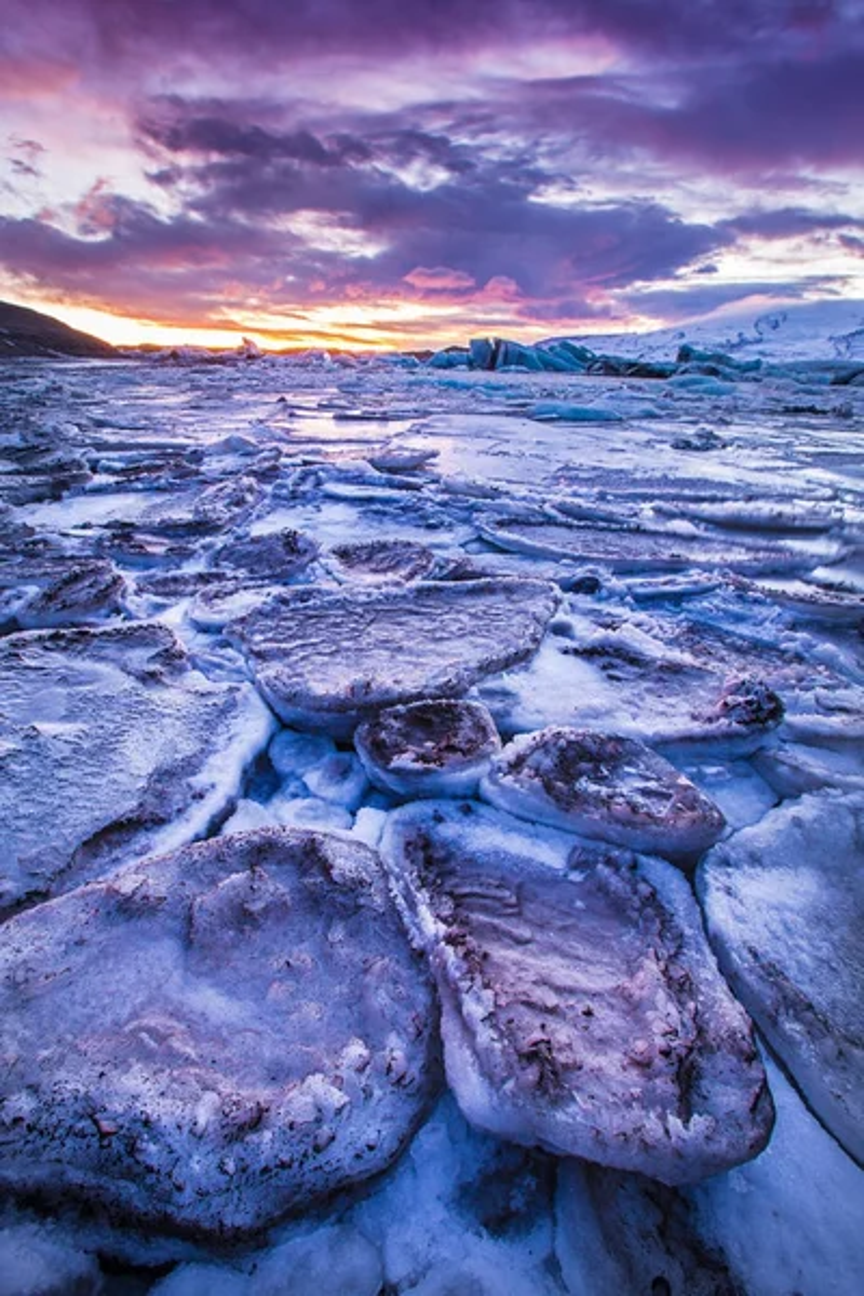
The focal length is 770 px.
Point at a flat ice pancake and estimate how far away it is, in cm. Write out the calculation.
Location: (577, 996)
Endpoints: (405, 811), (733, 1165)
Apparent span = sqrt((733 - 405)^2 + (1165 - 811)^2) = 483 px
Actual span ≈ 62.0 cm
Distance = focal length * actual span / apparent span = 770 * 62.0 / 483 = 98.8 cm
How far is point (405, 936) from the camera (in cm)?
105.8
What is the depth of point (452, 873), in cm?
120.7
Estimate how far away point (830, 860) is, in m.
1.267
